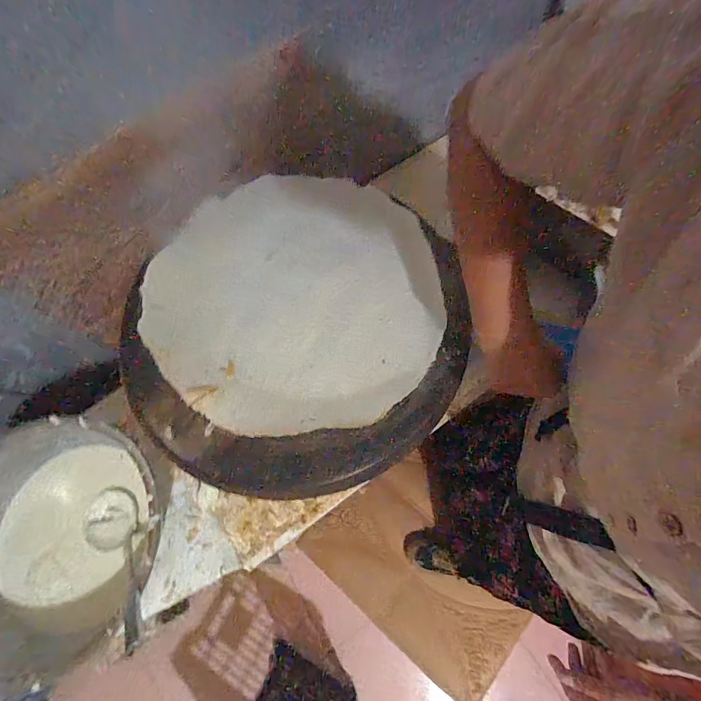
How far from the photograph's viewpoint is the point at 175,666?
1.04 metres

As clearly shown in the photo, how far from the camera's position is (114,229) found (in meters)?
0.67

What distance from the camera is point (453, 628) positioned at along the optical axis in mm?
1058

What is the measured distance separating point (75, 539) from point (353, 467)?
2.001 feet

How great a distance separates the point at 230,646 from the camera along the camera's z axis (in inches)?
42.13

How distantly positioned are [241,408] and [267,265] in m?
0.23

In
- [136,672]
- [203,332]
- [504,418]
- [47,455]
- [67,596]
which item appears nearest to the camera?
[504,418]

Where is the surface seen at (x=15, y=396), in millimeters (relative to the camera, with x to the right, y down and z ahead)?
(-684, 94, 754)

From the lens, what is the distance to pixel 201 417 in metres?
0.49

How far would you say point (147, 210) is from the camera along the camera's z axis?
0.68m

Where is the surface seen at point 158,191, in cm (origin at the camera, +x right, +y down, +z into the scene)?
(-34.0, -28.1, 65.3)

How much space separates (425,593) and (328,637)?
1.011 feet

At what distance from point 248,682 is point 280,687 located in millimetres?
133

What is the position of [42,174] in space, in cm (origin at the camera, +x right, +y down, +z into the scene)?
(-47.4, -27.2, 57.0)

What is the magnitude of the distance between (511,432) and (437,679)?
3.213ft

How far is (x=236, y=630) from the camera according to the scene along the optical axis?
1.08 meters

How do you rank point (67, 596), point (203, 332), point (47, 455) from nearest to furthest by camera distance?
point (203, 332) → point (67, 596) → point (47, 455)

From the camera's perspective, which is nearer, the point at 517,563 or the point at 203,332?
the point at 203,332

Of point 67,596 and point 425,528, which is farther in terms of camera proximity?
point 425,528

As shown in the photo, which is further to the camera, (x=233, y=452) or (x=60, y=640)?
(x=60, y=640)

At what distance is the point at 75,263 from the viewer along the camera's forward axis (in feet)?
2.25

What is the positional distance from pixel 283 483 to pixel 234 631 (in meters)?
0.91

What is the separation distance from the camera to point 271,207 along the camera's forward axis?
582mm
